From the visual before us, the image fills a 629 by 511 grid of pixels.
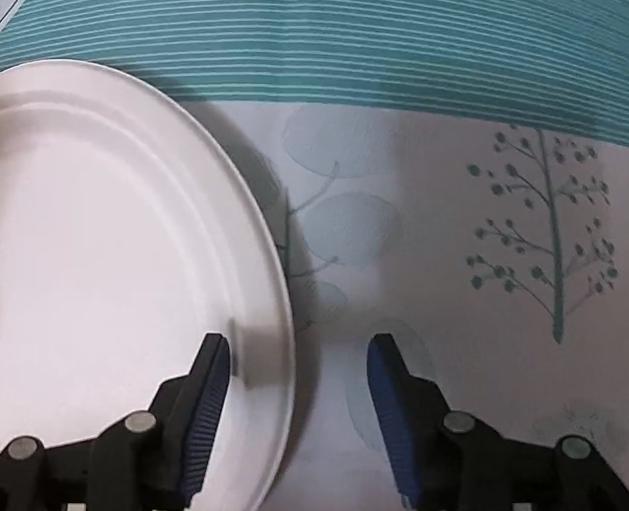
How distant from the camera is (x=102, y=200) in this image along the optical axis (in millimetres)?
141

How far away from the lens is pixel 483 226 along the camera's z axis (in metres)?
0.152

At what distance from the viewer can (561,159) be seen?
6.18 inches

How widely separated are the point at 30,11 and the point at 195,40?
10.7 cm

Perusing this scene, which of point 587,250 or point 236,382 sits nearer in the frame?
point 236,382

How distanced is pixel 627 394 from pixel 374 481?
13.5 cm

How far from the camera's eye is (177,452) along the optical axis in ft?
0.239

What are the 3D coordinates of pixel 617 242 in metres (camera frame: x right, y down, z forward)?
(0.146, -0.005, 0.156)

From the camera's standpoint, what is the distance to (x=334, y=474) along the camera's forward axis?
0.143m

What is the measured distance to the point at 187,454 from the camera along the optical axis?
7.5 centimetres

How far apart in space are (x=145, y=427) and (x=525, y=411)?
148mm

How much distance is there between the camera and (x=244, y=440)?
0.125m

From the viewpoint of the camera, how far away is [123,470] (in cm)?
6.2

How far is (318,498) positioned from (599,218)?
0.173m

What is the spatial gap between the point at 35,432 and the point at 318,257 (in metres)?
0.144

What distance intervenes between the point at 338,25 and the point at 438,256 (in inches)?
4.16

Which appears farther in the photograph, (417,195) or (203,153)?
(417,195)

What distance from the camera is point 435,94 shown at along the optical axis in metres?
0.155

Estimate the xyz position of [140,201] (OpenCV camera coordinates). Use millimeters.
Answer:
(-65, -20, 142)

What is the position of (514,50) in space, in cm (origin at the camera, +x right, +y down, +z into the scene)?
(9.7, -9.6, 16.0)

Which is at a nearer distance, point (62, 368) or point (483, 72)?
point (62, 368)
